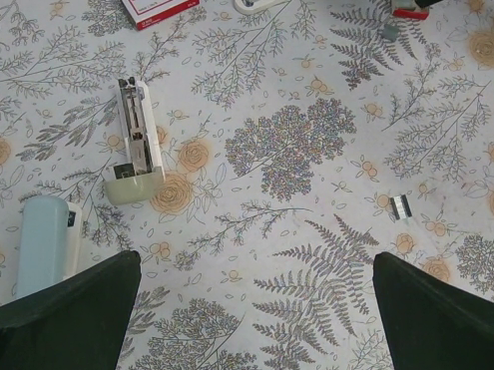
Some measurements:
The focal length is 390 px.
Question: Find the depth of the red-printed box near (156, 0). Give it in m. Return JSON.
Answer: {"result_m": 0.373}

Question: How far forward until the jaws are level with the pale blue stapler near (52, 220) in m? Return JSON.
Answer: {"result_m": 0.108}

Question: lateral offset of the red-printed box near (156, 0) from the gripper fingers in m? Return JSON. Positive means right.
Answer: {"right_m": -0.100}

Question: What forward advance puts the fingertips level with the white stapler near (138, 180) in m? Return JSON.
Answer: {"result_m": 0.115}

